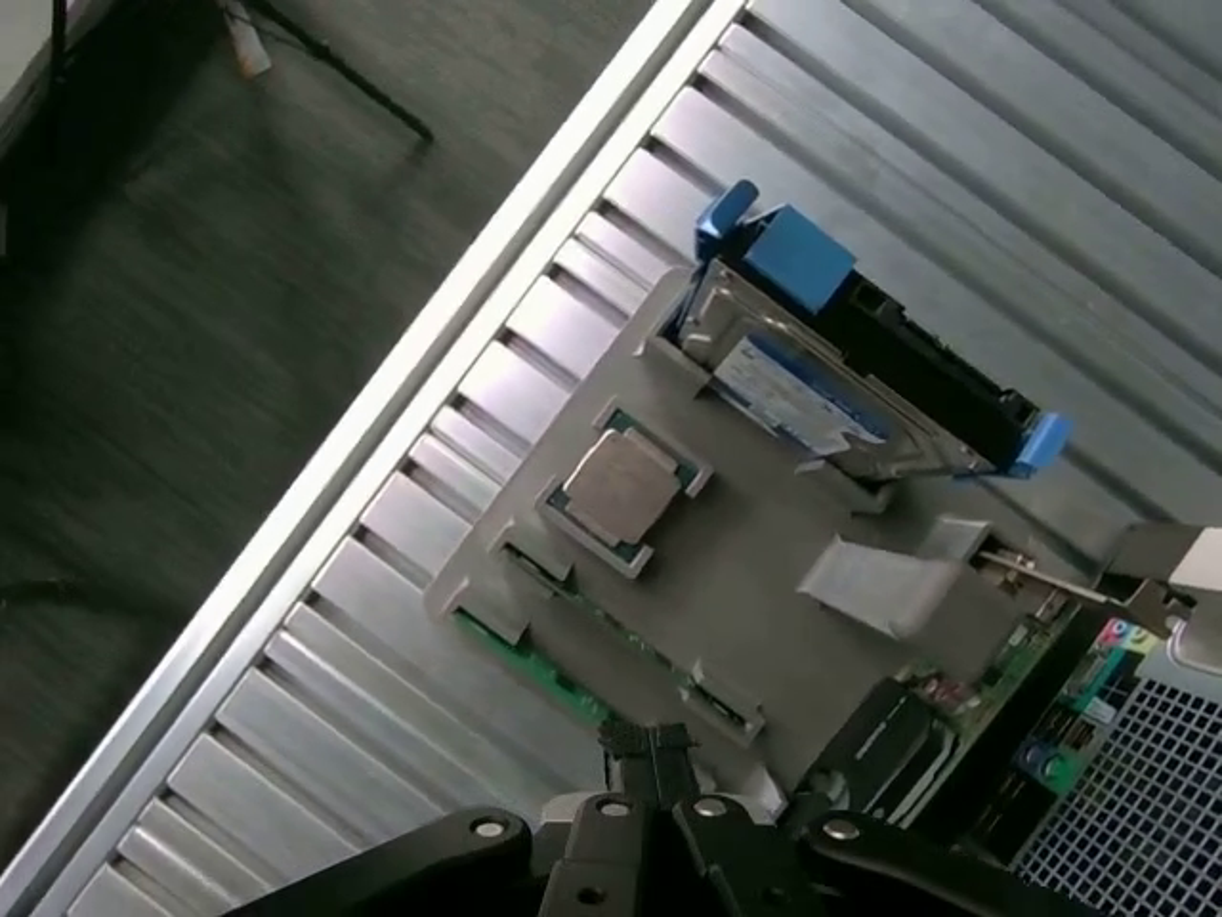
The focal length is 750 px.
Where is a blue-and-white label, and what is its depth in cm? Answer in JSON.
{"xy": [783, 400], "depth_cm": 28.9}
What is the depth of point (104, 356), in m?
1.227
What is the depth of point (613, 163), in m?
0.373
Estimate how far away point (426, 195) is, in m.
1.240
